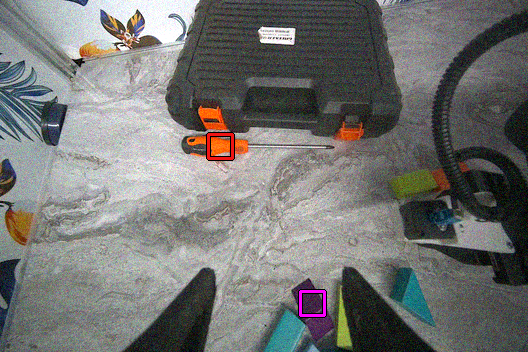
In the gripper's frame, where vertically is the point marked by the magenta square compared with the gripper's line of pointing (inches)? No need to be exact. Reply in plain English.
In the gripper's frame, the point marked by the magenta square sits relative to its pointing line, up or down, at 6 in down.

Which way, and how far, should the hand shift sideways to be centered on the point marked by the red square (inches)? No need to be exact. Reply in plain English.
To line the gripper up with the point marked by the red square, it needs to move 4 in to the left.

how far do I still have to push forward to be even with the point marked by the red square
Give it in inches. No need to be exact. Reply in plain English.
The fingertips would come level with the point marked by the red square after a forward move of 10 in.

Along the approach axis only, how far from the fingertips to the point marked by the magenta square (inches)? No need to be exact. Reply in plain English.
Ignoring sideways offset, the point marked by the magenta square is ahead of the fingertips along the gripper's axis by 3 in.

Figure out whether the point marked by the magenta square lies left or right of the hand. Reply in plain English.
To bring the tool in line with the point marked by the magenta square, nudge it right.

